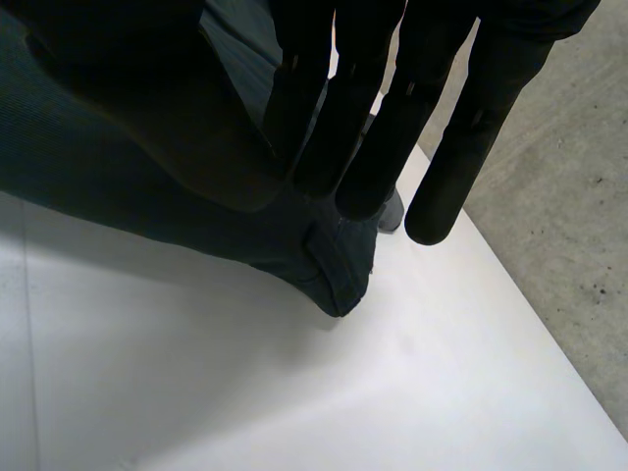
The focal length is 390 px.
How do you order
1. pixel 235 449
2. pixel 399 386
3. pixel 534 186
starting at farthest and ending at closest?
pixel 534 186
pixel 399 386
pixel 235 449

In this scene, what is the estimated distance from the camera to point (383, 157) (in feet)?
0.408

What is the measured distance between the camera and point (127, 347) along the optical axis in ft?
0.432

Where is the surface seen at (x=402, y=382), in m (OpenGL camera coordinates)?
(0.052, -0.085, -0.217)

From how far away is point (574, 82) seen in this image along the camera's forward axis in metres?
0.495

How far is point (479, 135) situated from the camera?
0.394ft

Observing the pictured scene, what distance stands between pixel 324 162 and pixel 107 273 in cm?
9.0

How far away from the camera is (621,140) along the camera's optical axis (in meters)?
0.458

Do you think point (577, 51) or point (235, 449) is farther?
point (577, 51)

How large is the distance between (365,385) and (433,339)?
0.093 m

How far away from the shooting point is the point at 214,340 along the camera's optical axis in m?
0.155

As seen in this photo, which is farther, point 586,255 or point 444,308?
point 586,255

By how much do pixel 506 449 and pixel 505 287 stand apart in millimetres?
265

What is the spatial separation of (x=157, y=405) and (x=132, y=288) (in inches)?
1.73

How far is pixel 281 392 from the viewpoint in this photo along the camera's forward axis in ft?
0.529

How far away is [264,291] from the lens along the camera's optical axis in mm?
189

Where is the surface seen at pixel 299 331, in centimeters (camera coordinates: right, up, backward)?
(-0.5, -4.8, -18.9)

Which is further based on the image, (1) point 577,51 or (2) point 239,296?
(1) point 577,51

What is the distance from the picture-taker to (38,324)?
11.8 cm

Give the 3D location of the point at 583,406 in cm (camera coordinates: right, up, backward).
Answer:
(28.6, -18.3, -40.2)

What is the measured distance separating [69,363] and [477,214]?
55.5cm

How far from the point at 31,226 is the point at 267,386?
0.350ft

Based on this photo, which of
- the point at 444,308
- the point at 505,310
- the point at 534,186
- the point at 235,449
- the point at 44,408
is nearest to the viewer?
the point at 44,408
